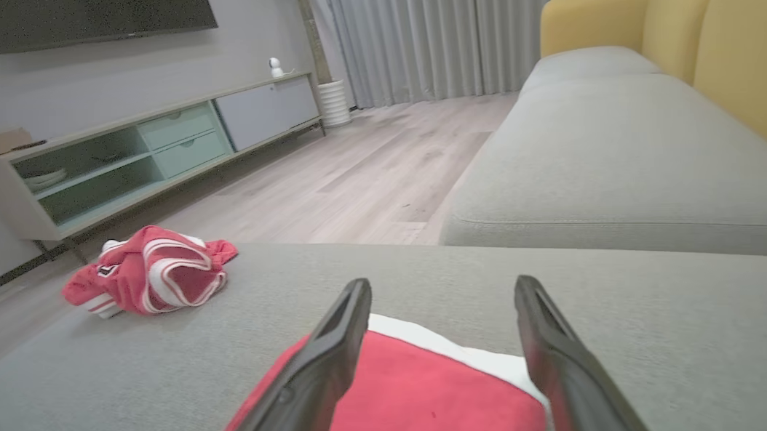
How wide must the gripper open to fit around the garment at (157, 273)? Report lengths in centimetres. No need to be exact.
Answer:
10 cm
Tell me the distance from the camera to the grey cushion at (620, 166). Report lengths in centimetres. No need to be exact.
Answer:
56 cm
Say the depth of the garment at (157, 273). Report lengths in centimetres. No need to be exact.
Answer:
35 cm
